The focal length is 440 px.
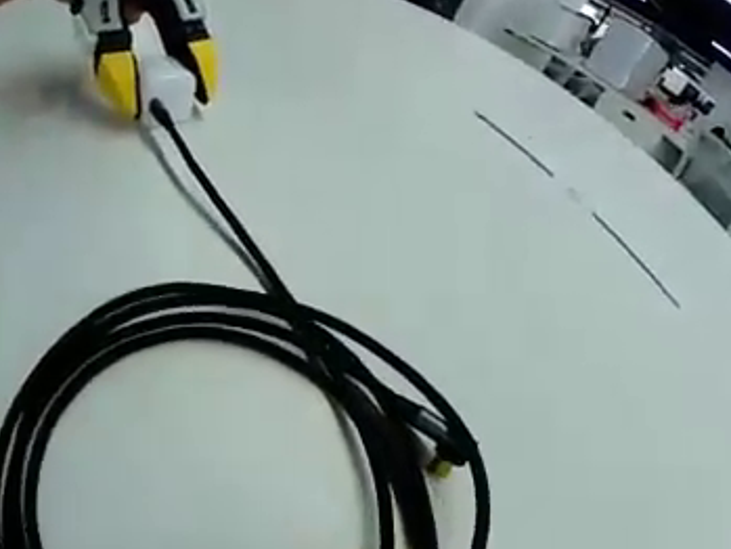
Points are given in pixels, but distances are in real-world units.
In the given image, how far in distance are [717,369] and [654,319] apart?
0.09m

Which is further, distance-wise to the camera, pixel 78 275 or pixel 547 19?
pixel 547 19

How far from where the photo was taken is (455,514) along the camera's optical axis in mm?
136

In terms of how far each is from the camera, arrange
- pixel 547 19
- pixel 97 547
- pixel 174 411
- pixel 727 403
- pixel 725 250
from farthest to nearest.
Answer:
pixel 547 19 > pixel 725 250 > pixel 727 403 > pixel 174 411 > pixel 97 547

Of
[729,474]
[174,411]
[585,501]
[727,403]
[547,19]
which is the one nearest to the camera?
[174,411]

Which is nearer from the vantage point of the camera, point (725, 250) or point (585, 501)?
point (585, 501)

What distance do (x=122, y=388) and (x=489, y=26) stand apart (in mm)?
3249

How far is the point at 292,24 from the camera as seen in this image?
1.847 ft

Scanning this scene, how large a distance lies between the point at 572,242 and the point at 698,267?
271 mm

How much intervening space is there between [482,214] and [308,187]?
4.70 inches

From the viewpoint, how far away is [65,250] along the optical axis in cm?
16.7

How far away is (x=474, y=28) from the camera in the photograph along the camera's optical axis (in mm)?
2644

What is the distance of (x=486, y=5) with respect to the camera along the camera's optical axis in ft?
8.29

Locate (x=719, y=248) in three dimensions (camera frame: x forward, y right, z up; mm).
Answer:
(574, 591, 81)

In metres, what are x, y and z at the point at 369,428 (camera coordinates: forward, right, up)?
(0.148, 0.001, -0.054)

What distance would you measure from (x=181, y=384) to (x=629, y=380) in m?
0.24

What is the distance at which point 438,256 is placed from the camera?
239mm

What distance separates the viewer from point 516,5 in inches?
101.60

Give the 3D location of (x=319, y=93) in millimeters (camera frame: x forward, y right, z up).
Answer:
(366, -41, 162)

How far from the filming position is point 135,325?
0.483 ft

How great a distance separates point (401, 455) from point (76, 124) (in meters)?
0.29

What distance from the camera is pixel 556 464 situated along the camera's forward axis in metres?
0.16

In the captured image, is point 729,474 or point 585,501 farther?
point 729,474
